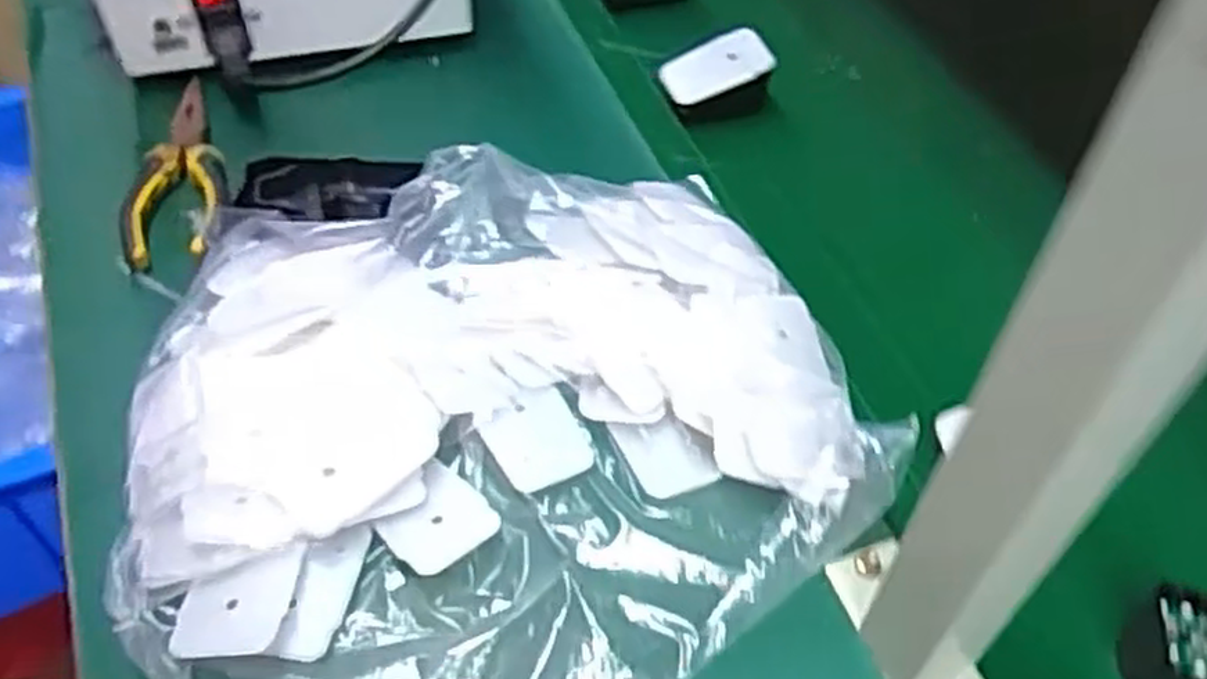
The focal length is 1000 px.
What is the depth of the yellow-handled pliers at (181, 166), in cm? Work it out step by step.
Opposite edges: (204, 93), (129, 268)
Physical size across the line of sight: about 10.8 cm
Size in the image = sqrt((204 - 129)^2 + (268 - 93)^2) = 190 px
Distance from the camera = focal length * physical size / size in the image = 1000 * 10.8 / 190 = 56.8 cm
